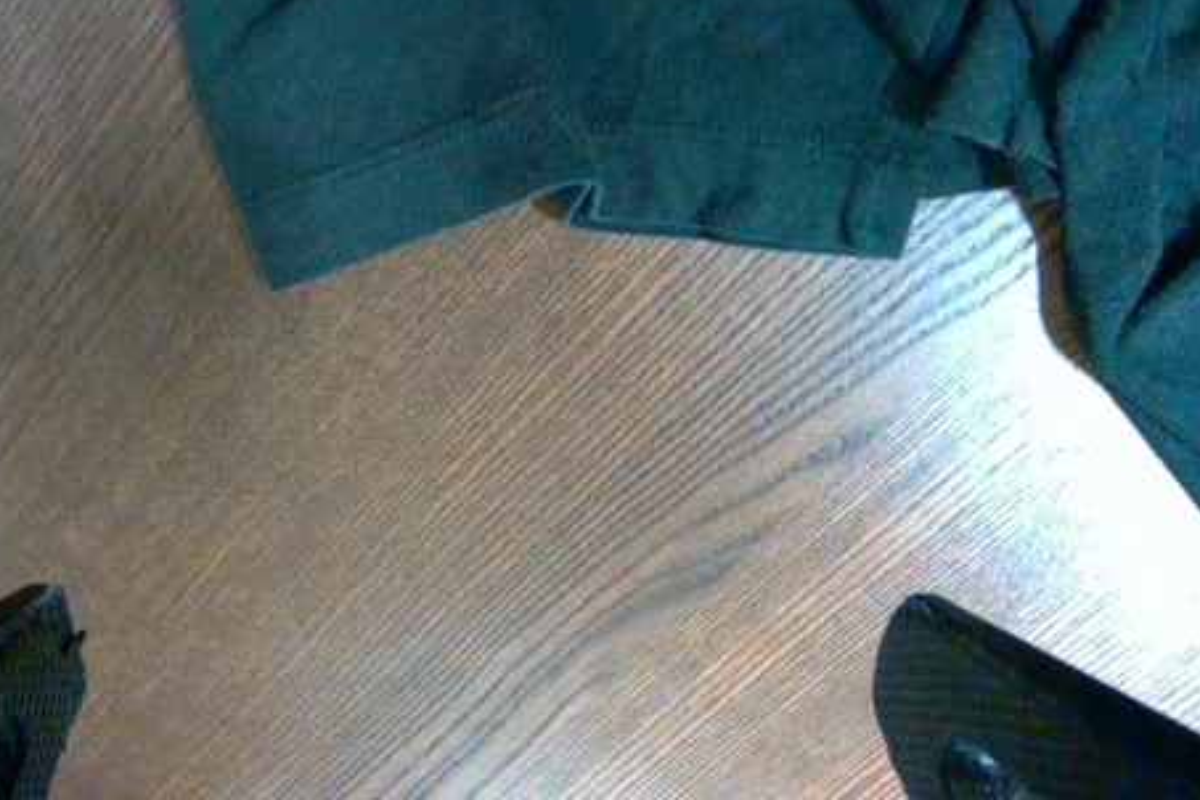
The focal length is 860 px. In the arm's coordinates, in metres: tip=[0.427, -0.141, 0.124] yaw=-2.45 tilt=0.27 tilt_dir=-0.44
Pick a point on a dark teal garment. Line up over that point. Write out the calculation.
Dark teal garment: pixel (753, 43)
Where the gripper would land: (538, 361)
Offset right in the picture: about 0.048 m
Offset up in the picture: about 0.078 m
Picture right, in the arm's axes = (cos(yaw), sin(yaw)) = (cos(-2.45), sin(-2.45)) = (-0.770, -0.638)
Picture up, in the arm's axes = (-sin(yaw), cos(yaw)) = (0.638, -0.770)
Move = offset right * picture right + offset up * picture up = 0.048 * (-0.770, -0.638) + 0.078 * (0.638, -0.770) = (0.013, -0.091) m
New position = tip + move = (0.427, -0.141) + (0.013, -0.091) = (0.440, -0.232) m
Distance to move = sqrt(0.013^2 + (-0.091)^2) = 0.092 m
Lined up to begin with (within 0.02 m)? 0.092 >= 0.02, so no
